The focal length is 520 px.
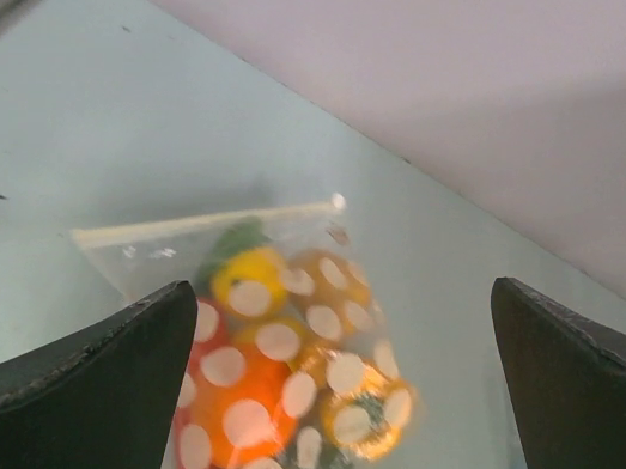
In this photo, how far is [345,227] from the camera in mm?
592

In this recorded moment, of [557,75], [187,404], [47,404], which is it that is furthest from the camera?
[557,75]

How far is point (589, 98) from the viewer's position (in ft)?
2.05

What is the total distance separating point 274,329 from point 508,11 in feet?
1.48

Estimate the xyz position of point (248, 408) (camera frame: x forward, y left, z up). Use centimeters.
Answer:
(34.1, 4.2, -11.3)

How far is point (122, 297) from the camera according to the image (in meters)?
0.43

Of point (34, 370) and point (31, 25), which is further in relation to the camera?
point (31, 25)

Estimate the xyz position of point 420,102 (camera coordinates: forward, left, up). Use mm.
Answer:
(680, -145, 177)

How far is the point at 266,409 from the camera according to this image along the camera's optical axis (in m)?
0.34

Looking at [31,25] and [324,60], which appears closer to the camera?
[31,25]

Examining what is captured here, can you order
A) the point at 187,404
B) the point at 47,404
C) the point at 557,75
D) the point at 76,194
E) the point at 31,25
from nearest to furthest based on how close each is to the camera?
the point at 47,404 < the point at 187,404 < the point at 76,194 < the point at 31,25 < the point at 557,75

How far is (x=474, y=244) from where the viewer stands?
28.26 inches

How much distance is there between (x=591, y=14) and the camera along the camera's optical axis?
54.9 cm

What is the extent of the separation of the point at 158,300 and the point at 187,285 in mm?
22

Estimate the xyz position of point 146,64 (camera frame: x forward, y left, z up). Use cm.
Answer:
(57.1, 18.1, 18.7)

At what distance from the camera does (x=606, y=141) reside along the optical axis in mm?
665

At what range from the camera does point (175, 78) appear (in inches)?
22.94

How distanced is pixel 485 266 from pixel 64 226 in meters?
0.52

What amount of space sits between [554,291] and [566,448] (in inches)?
29.38

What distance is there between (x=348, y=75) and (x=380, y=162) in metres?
0.12

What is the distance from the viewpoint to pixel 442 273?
25.57 inches

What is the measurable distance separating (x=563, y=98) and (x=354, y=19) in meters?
0.28
